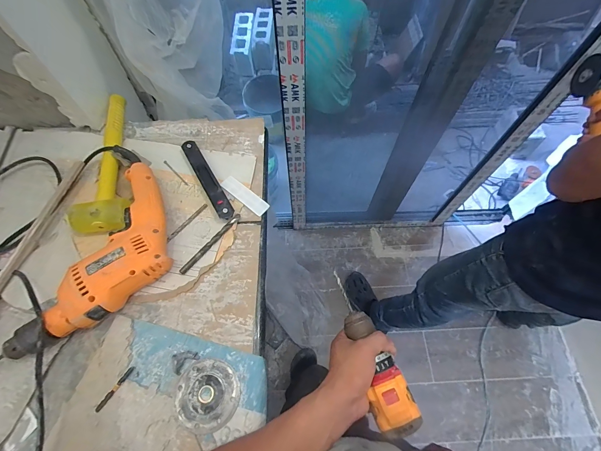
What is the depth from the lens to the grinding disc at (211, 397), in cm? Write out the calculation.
Opposite edges: (206, 358), (206, 434)
True span across the view ≈ 10.1 cm
Apparent span = 434 - 358 = 76 px
Focal length ≈ 290 px
Depth = focal length * true span / apparent span = 290 * 10.1 / 76 = 38.5 cm
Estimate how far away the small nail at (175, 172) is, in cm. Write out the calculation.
Opposite edges: (163, 160), (188, 185)
True span across the view ≈ 6.5 cm
Apparent span = sqrt((188 - 163)^2 + (185 - 160)^2) = 35 px
Depth = focal length * true span / apparent span = 290 * 6.5 / 35 = 53.9 cm
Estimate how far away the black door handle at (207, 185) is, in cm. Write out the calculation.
Opposite edges: (185, 141), (229, 219)
True span across the view ≈ 16.0 cm
Apparent span = sqrt((229 - 185)^2 + (219 - 141)^2) = 90 px
Depth = focal length * true span / apparent span = 290 * 16.0 / 90 = 51.6 cm
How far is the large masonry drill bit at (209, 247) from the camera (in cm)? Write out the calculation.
Opposite edges: (180, 273), (239, 214)
True span across the view ≈ 13.8 cm
Apparent span = sqrt((239 - 180)^2 + (273 - 214)^2) = 83 px
Depth = focal length * true span / apparent span = 290 * 13.8 / 83 = 48.2 cm
